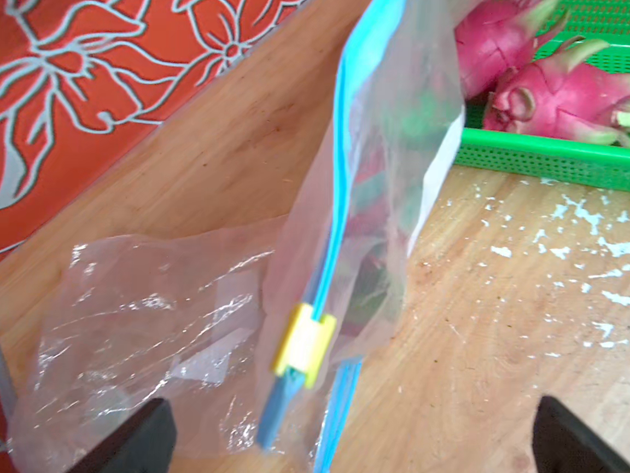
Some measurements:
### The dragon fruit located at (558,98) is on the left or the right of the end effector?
The answer is right.

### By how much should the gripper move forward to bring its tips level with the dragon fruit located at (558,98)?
11.1 in ahead.

